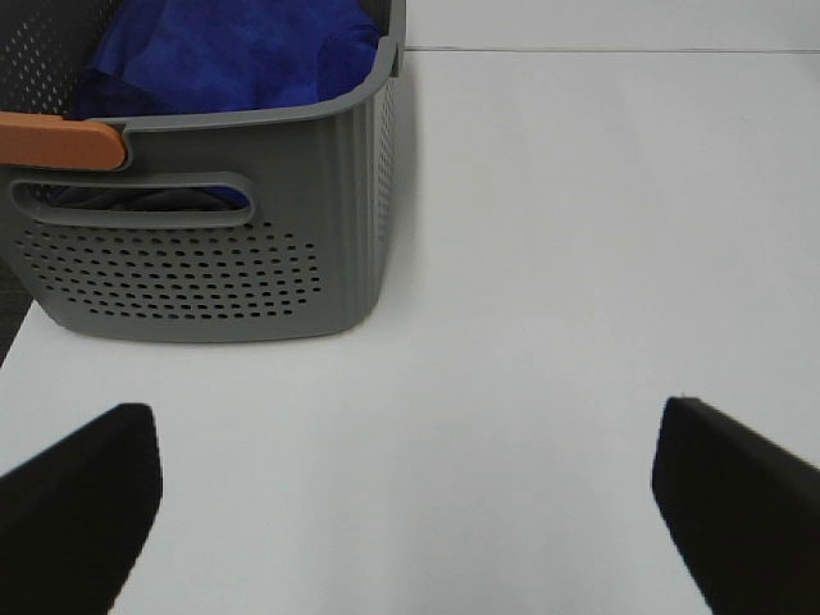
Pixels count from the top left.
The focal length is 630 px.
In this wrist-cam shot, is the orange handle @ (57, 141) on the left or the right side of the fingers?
Easy: left.

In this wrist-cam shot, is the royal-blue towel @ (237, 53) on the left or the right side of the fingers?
Easy: left.

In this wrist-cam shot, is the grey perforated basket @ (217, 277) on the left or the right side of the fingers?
Easy: left.

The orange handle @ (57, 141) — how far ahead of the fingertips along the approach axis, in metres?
Around 0.186 metres forward.

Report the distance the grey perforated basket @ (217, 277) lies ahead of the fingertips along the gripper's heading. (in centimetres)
Looks like 24.3 centimetres.

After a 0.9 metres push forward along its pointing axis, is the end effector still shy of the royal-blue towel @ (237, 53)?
No

